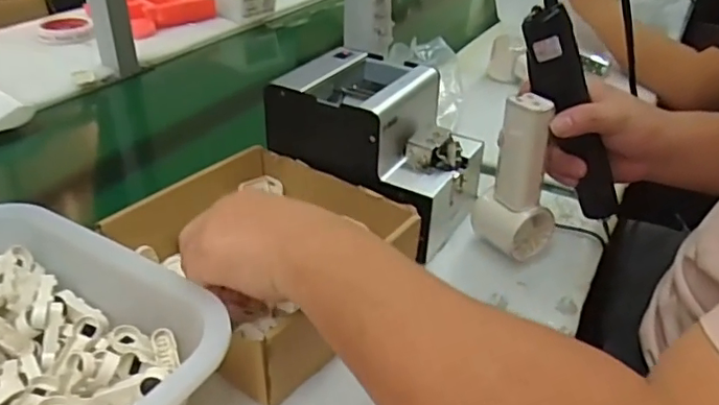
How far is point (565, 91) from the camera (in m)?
0.50
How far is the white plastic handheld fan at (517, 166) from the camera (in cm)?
52.8
